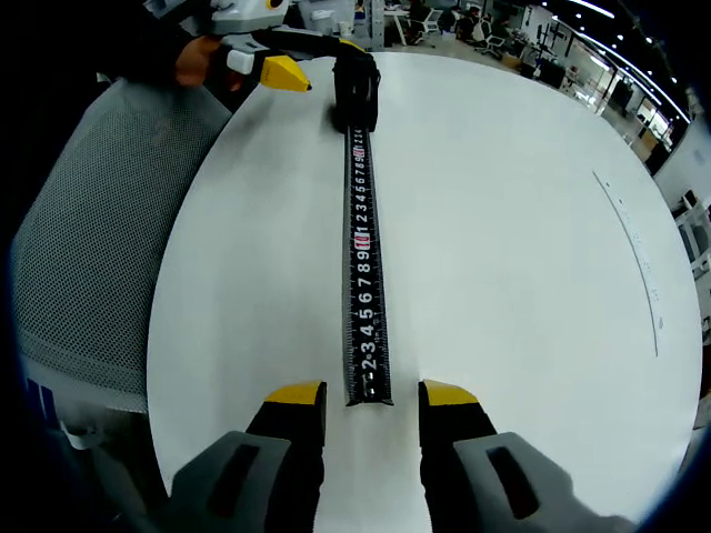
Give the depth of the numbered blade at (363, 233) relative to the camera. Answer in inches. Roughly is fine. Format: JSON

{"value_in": 6}

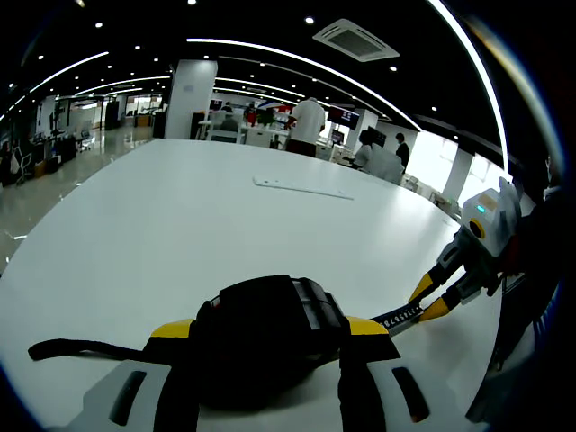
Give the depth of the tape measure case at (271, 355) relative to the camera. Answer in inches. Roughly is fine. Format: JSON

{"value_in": 3}

